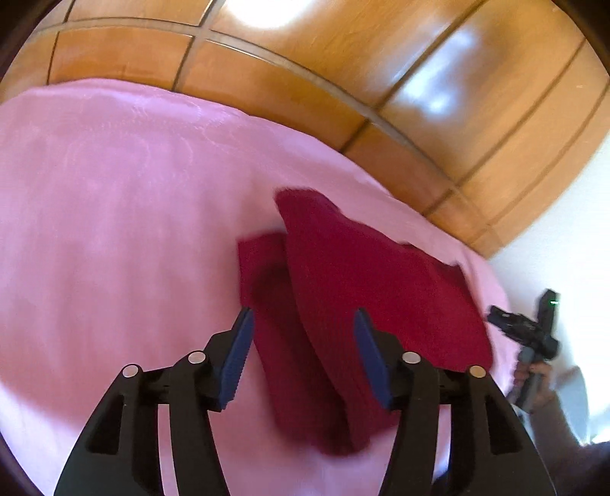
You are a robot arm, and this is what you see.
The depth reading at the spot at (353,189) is 0.430m.
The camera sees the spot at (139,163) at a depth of 0.189m.
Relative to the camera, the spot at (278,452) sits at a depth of 0.120m.
